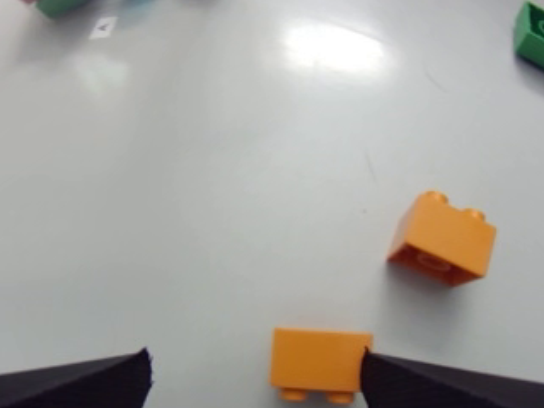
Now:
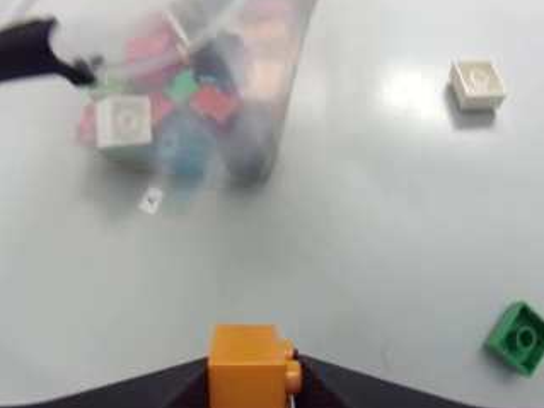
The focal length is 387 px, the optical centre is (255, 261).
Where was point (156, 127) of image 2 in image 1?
out of view
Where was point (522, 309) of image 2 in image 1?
[531, 8]
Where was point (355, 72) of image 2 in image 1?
out of view
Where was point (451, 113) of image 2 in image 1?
out of view
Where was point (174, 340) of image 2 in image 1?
[165, 134]
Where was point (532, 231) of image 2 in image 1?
out of view
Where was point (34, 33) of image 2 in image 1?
moved
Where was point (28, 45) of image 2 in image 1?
moved
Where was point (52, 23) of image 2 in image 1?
out of view
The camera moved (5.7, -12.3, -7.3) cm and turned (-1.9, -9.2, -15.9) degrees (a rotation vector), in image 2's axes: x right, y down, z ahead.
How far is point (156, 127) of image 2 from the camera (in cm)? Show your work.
Match in image 1: out of view, so can't triangulate
Depth ≈ 22.7 cm
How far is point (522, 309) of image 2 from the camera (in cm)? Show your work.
Match in image 1: (531, 8)
Lens distortion: too large to triangulate
Depth ≈ 18.2 cm
